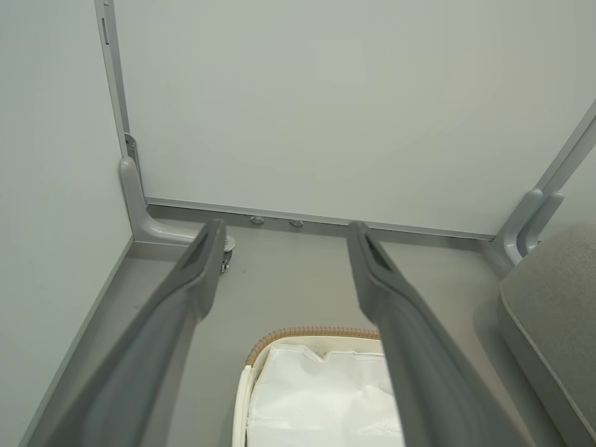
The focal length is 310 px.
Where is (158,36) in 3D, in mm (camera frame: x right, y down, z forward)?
(-240, -322, 485)

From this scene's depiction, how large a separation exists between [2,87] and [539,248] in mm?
798

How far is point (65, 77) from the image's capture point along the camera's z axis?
0.322 meters

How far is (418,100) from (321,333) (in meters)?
0.477

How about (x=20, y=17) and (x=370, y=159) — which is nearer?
(x=20, y=17)

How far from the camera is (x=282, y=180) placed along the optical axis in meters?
0.692

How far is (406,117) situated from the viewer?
61.9cm

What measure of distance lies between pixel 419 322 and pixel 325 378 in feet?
1.475

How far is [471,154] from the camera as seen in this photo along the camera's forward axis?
68.6 cm

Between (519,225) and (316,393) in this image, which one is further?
(519,225)

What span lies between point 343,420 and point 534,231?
29.05 inches

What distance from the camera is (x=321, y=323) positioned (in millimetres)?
623

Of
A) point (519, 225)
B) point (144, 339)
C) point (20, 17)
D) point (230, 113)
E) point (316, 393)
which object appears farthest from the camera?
point (519, 225)

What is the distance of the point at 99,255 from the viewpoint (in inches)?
18.29

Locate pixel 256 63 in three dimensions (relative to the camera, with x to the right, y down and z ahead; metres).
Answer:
(-0.075, -0.290, 0.528)

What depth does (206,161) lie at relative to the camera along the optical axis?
0.645 m

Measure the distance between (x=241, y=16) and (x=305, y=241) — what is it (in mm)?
522

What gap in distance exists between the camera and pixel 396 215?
0.785 meters

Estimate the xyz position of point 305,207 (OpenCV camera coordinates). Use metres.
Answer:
(0.019, -0.042, 0.747)

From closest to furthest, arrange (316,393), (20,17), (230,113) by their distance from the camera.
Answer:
(20,17) < (316,393) < (230,113)

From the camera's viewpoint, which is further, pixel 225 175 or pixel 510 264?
pixel 510 264

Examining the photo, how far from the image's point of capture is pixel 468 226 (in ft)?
2.712

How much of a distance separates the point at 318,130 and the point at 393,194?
0.830 ft
